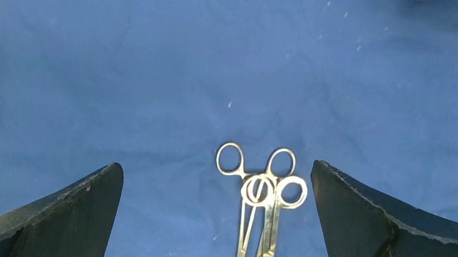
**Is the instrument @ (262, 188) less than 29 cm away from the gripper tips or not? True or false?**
true

